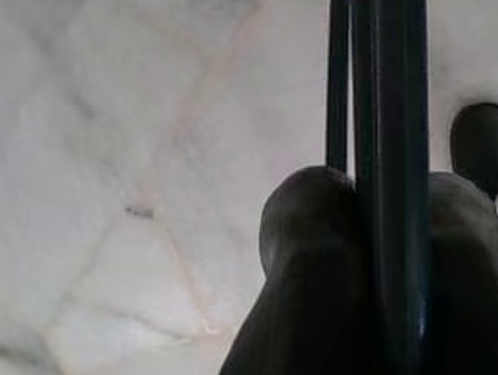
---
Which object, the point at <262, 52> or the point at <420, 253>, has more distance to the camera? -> the point at <262, 52>
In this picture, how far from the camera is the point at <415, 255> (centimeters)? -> 6.2 centimetres
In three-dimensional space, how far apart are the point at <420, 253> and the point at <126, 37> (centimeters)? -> 63.3 centimetres
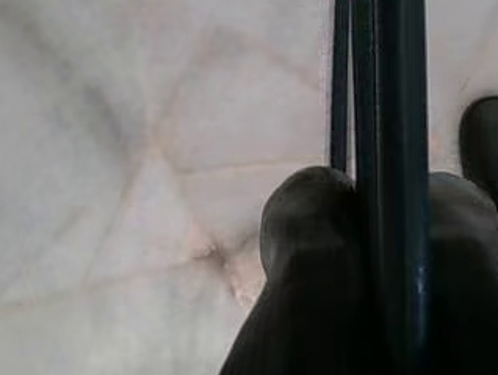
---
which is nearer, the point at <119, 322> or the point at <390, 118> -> the point at <390, 118>
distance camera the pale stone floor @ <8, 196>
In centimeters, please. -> 74.4 centimetres
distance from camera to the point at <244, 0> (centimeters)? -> 63.7 centimetres
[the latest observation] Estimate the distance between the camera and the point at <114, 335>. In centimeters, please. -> 75.1 centimetres
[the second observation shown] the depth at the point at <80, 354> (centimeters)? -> 76.7 centimetres
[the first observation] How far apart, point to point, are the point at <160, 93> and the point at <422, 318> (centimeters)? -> 62.0 centimetres
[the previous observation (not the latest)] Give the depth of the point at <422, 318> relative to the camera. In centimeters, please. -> 6.2 centimetres
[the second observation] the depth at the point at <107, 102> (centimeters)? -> 69.2 centimetres
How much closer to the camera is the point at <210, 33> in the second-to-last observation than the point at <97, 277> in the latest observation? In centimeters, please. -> 10.2 centimetres
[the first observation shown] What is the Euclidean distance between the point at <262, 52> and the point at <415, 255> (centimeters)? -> 58.3 centimetres
